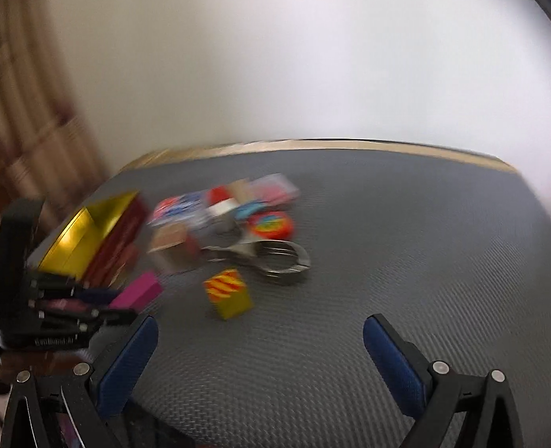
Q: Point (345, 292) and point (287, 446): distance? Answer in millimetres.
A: 151 millimetres
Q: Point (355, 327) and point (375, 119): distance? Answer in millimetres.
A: 463 millimetres
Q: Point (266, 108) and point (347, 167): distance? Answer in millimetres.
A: 276 millimetres
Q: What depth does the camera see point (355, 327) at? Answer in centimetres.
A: 19.4 centimetres
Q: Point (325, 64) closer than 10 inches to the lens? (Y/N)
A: N
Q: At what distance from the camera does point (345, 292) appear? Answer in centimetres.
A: 22.5 centimetres
